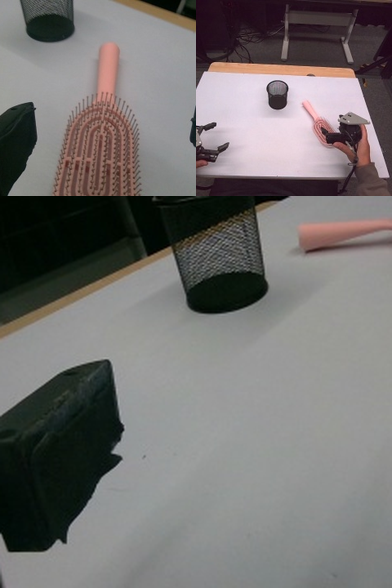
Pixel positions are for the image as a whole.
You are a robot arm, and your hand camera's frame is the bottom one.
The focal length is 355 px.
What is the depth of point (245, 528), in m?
0.155
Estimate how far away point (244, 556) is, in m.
0.145
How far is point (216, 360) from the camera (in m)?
0.265
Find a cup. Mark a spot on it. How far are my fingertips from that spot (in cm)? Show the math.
Where the fingertips would meet: pixel (282, 412), depth ≈ 11.2 cm
Cup: pixel (219, 252), depth ≈ 30.3 cm
Forward = object depth − fingertip depth = 30.3 − 11.2 = 19.1 cm
Right of the fingertips ≈ -3.5 cm
Down from the fingertips ≈ -12.6 cm
Straight-line distance = √(forward² + right² + down²) = √(19.1² + (-3.5)² + (-12.6)²) = 23.1 cm
